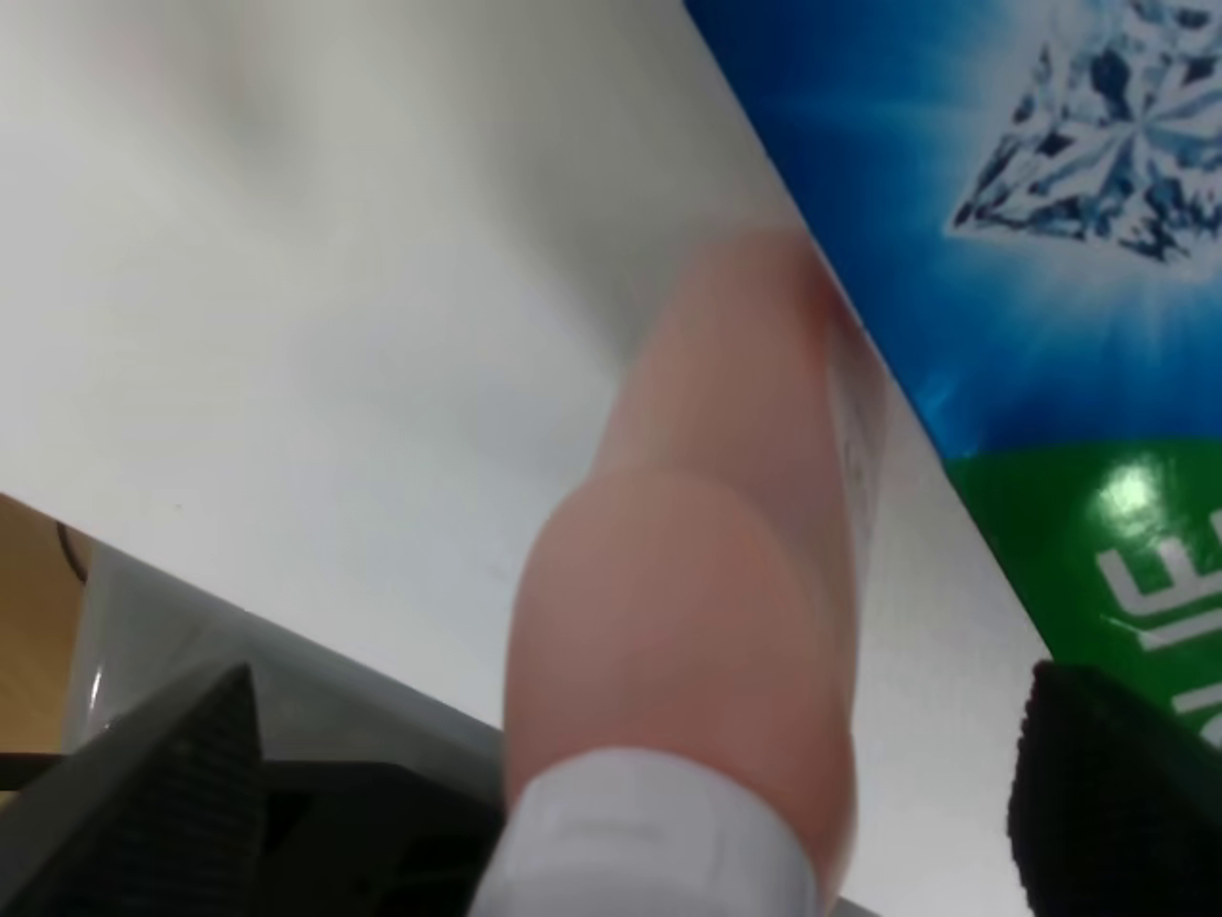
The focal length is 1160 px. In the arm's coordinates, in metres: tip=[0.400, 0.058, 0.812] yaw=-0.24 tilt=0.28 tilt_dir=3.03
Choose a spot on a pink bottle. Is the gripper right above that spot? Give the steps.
Pink bottle: at (707, 574)
Spot straight below the gripper: (743, 461)
Offset right in the picture ≈ 0.008 m, after correcting for the viewing angle (in raw pixels, the point is left of the landing spot)
Offset up in the picture ≈ 0.028 m, after correcting for the viewing angle (in raw pixels, the point is below the landing spot)
Picture right, in the arm's axes = (cos(yaw), sin(yaw)) = (cos(-0.24), sin(-0.24)) = (0.971, -0.238)
Picture up, in the arm's axes = (-sin(yaw), cos(yaw)) = (0.238, 0.971)
Move = offset right × picture right + offset up × picture up = 0.008 × (0.971, -0.238) + 0.028 × (0.238, 0.971) = (0.014, 0.025) m
Goal = tip + move = (0.400, 0.058) + (0.014, 0.025) = (0.414, 0.083) m
Distance to move = √(0.014² + 0.025²) = 0.029 m
Lined up (within 0.02 m)? 0.029 ≥ 0.02, so no
